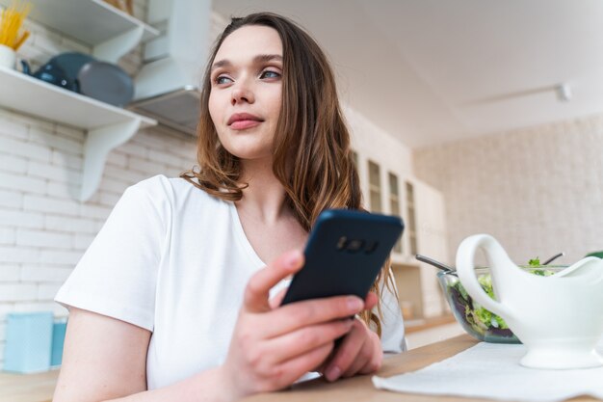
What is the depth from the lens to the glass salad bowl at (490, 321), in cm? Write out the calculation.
Edges: (437, 272), (565, 267)
True size parallel to the image plane ≈ 25.2 cm
Size in the image = √((565 - 437)² + (272 - 267)²) = 128 px
Focal length ≈ 490 px
Depth = focal length × true size / size in the image = 490 × 25.2 / 128 = 96.5 cm
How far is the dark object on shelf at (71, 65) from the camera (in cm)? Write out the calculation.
Edges: (51, 58), (76, 78)
True size parallel to the image plane ≈ 12.8 cm
Size in the image = √((76 - 51)² + (78 - 58)²) = 32 px
Depth = focal length × true size / size in the image = 490 × 12.8 / 32 = 196.0 cm
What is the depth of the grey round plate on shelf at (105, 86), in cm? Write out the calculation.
Edges: (78, 73), (134, 92)
True size parallel to the image plane ≈ 23.6 cm
Size in the image = √((134 - 78)² + (92 - 73)²) = 59 px
Depth = focal length × true size / size in the image = 490 × 23.6 / 59 = 196.0 cm
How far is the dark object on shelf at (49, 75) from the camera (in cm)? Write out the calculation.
Edges: (20, 62), (77, 82)
True size parallel to the image plane ≈ 21.8 cm
Size in the image = √((77 - 20)² + (82 - 62)²) = 60 px
Depth = focal length × true size / size in the image = 490 × 21.8 / 60 = 178.0 cm
